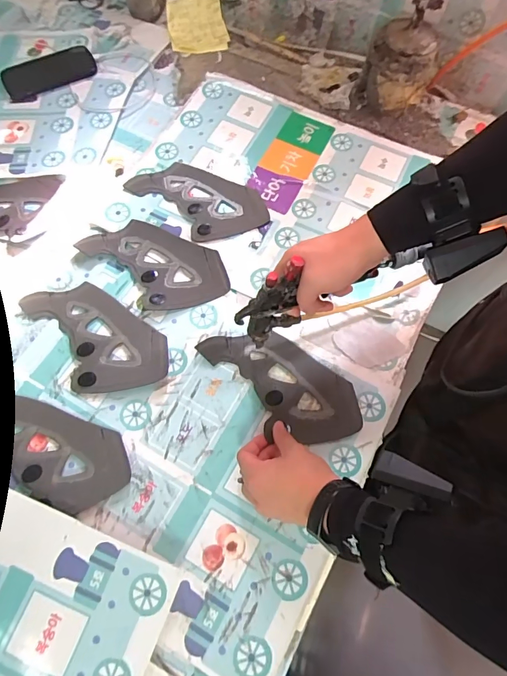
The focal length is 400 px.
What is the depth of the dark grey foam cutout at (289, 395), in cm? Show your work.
Edges: (196, 347), (361, 428)
Actual size ~ 24.7 cm
Apparent size = sqrt((361 - 196)**2 + (428 - 347)**2) = 184 px
Distance = focal length * actual size / apparent size = 400 * 24.7 / 184 = 53.7 cm
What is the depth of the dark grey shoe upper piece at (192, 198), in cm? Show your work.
Edges: (131, 178), (262, 227)
Actual size ~ 22.4 cm
Apparent size = sqrt((262 - 131)**2 + (227 - 178)**2) = 140 px
Distance = focal length * actual size / apparent size = 400 * 22.4 / 140 = 64.0 cm
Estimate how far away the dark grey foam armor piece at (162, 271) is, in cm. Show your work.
Edges: (82, 240), (221, 296)
Actual size ~ 22.3 cm
Apparent size = sqrt((221 - 82)**2 + (296 - 240)**2) = 150 px
Distance = focal length * actual size / apparent size = 400 * 22.3 / 150 = 59.5 cm
